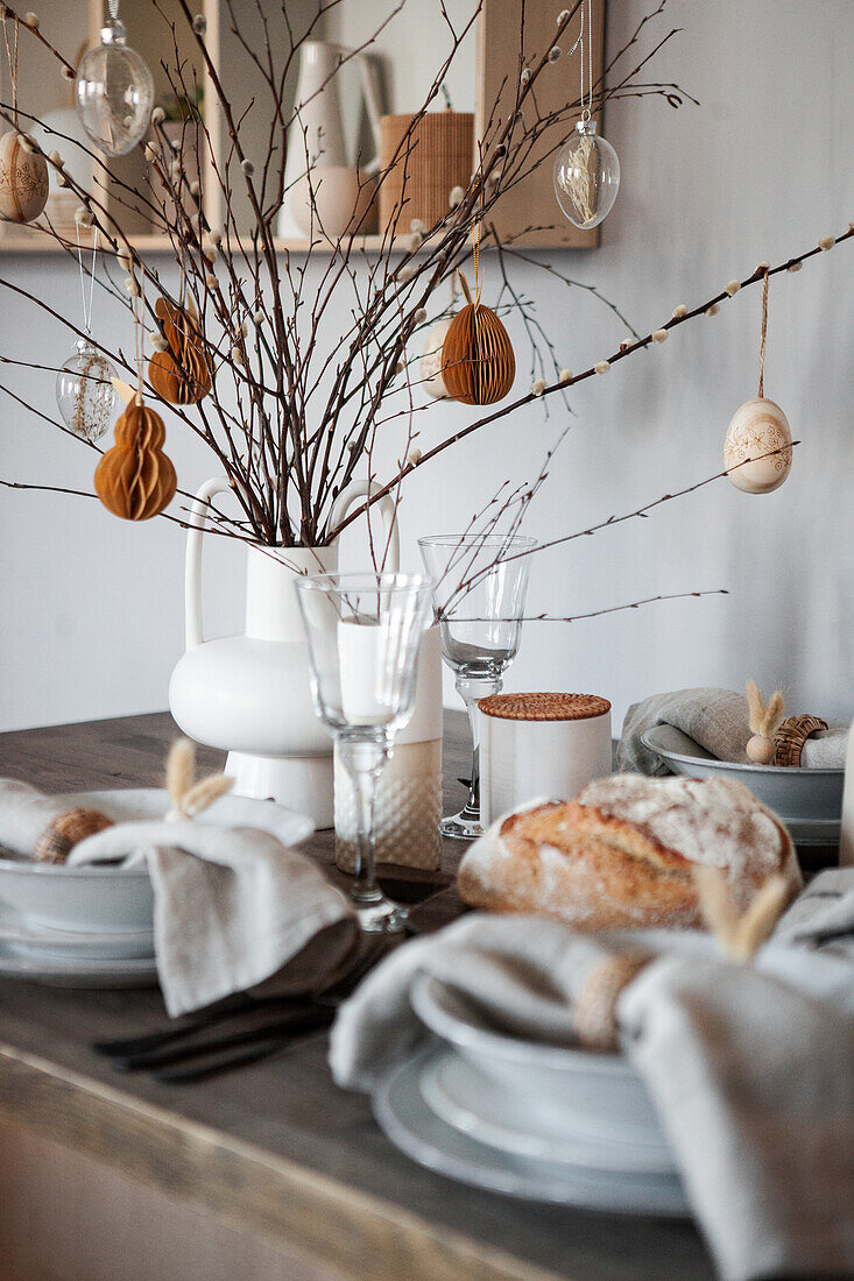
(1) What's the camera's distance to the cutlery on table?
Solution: 1019 mm
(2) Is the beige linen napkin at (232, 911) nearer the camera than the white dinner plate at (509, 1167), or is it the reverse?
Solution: the white dinner plate
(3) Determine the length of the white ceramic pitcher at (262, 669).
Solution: 222 mm
